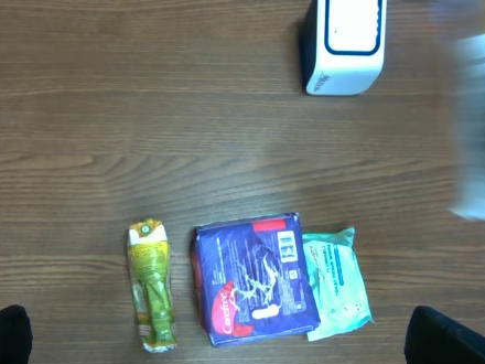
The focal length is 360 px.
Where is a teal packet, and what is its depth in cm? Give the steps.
Position in the image: (336, 281)
Edge pixels: (326, 234), (340, 332)
Size in the image = √((340 - 326)² + (332 - 234)²) = 99 px
Actual size ≈ 11.4 cm
Distance from the camera = focal length · actual size / size in the image = 360 · 11.4 / 99 = 41.5 cm
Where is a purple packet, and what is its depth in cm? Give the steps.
Position in the image: (256, 296)
Edge pixels: (244, 220), (263, 339)
Size in the image = √((263 - 244)² + (339 - 220)²) = 121 px
Actual size ≈ 12.6 cm
Distance from the camera = focal length · actual size / size in the image = 360 · 12.6 / 121 = 37.5 cm
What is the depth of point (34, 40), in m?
0.470
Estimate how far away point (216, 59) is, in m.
0.490
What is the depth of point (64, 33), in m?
0.476
